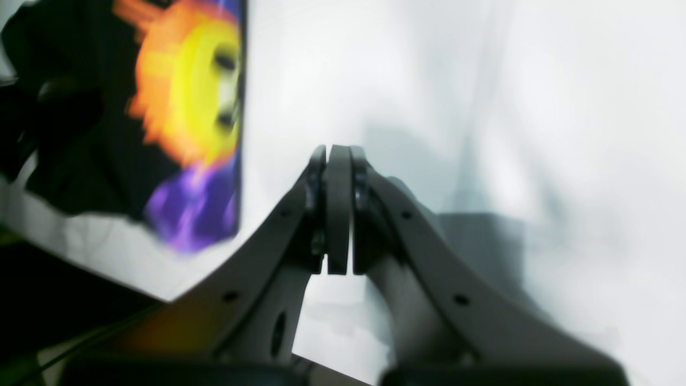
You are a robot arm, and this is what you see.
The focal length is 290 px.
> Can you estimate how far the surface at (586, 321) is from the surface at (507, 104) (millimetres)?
115
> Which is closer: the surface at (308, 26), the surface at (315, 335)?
surface at (308, 26)
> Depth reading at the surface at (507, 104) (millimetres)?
145
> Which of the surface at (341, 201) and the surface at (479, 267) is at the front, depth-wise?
surface at (341, 201)
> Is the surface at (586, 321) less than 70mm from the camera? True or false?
False.
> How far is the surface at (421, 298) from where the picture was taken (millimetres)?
62
